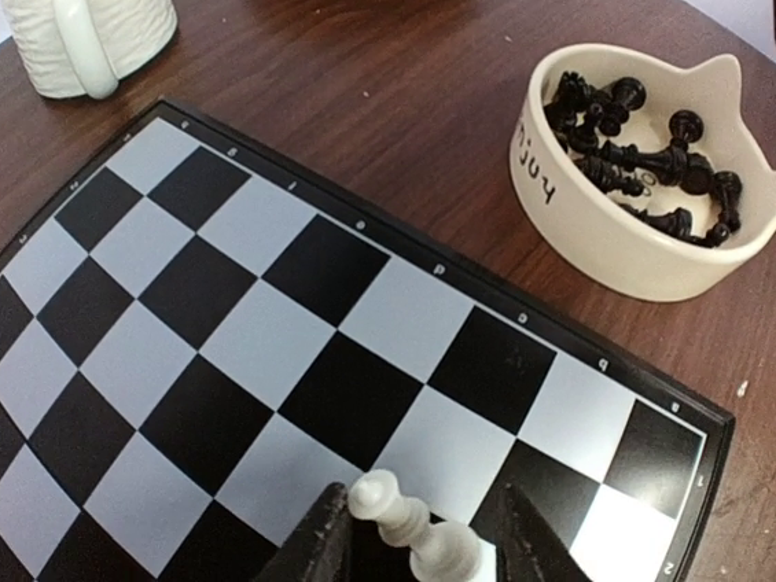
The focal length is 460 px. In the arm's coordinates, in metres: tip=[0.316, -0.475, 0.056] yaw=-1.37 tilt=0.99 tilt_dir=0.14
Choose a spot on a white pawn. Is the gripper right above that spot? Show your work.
White pawn: pixel (445, 548)
Where the gripper would land: (418, 508)
Gap right in the picture ≈ 0.008 m
Gap up in the picture ≈ -0.011 m
Picture right, in the arm's axes = (cos(yaw), sin(yaw)) = (cos(-1.37), sin(-1.37)) = (0.199, -0.980)
Picture up, in the arm's axes = (-sin(yaw), cos(yaw)) = (0.980, 0.199)
Move = gap right · picture right + gap up · picture up = 0.008 · (0.199, -0.980) + (-0.011) · (0.980, 0.199) = (-0.009, -0.010) m
Target = tip + move = (0.316, -0.475) + (-0.009, -0.010) = (0.307, -0.485) m
Length of the move = √((-0.009)² + (-0.010)²) = 0.013 m
Lined up (within 0.02 m)? 0.013 < 0.02, so yes
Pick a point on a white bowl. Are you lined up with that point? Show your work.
White bowl: pixel (632, 258)
Where the gripper would land: (418, 508)
Gap right in the picture ≈ 0.078 m
Gap up in the picture ≈ 0.082 m
Picture right, in the arm's axes = (cos(yaw), sin(yaw)) = (cos(-1.37), sin(-1.37)) = (0.199, -0.980)
Picture up, in the arm's axes = (-sin(yaw), cos(yaw)) = (0.980, 0.199)
Move = gap right · picture right + gap up · picture up = 0.078 · (0.199, -0.980) + 0.082 · (0.980, 0.199) = (0.096, -0.060) m
Target = tip + move = (0.316, -0.475) + (0.096, -0.060) = (0.412, -0.535) m
Length of the move = √(0.096² + (-0.060)²) = 0.113 m
Lined up (within 0.02 m)? 0.113 ≥ 0.02, so no
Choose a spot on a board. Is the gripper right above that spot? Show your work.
Board: pixel (210, 338)
Where the gripper would land: (418, 508)
Gap right in the picture ≈ -0.065 m
Gap up in the picture ≈ 0.046 m
Picture right, in the arm's axes = (cos(yaw), sin(yaw)) = (cos(-1.37), sin(-1.37)) = (0.199, -0.980)
Picture up, in the arm's axes = (-sin(yaw), cos(yaw)) = (0.980, 0.199)
Move = gap right · picture right + gap up · picture up = -0.065 · (0.199, -0.980) + 0.046 · (0.980, 0.199) = (0.032, 0.073) m
Target = tip + move = (0.316, -0.475) + (0.032, 0.073) = (0.348, -0.402) m
Length of the move = √(0.032² + 0.073²) = 0.080 m
Lined up (within 0.02 m)? 0.080 ≥ 0.02, so no
